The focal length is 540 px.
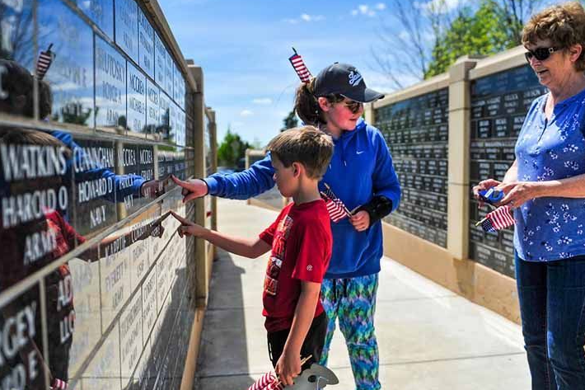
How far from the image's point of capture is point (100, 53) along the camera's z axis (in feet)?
3.97

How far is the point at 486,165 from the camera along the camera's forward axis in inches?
206

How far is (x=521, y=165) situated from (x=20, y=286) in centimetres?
226

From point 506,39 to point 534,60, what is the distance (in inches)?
693

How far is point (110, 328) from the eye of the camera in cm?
127

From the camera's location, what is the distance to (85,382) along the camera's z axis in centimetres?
105

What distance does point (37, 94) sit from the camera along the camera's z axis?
823 mm

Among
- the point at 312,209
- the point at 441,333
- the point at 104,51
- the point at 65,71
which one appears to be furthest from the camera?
the point at 441,333

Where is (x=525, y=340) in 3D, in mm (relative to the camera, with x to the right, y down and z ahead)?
(1070, 671, 2509)

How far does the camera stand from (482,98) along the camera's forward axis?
5372mm

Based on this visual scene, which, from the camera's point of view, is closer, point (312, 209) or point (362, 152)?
point (312, 209)

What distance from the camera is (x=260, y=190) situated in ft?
8.22

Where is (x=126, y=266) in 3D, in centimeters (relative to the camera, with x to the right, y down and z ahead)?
(-45, 20, 147)

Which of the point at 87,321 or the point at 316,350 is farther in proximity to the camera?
the point at 316,350

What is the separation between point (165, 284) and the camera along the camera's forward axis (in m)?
2.34

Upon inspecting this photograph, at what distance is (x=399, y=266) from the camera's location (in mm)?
7305

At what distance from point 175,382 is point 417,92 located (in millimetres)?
5481

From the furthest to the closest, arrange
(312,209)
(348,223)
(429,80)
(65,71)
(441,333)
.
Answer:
(429,80)
(441,333)
(348,223)
(312,209)
(65,71)

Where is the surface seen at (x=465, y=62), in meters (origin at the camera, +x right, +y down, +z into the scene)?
(1.81, -1.38, 5.69)

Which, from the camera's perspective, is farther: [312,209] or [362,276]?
[362,276]

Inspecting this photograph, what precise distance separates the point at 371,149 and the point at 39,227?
1.94 m

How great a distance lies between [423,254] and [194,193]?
484 centimetres

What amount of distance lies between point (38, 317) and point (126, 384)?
27.7 inches
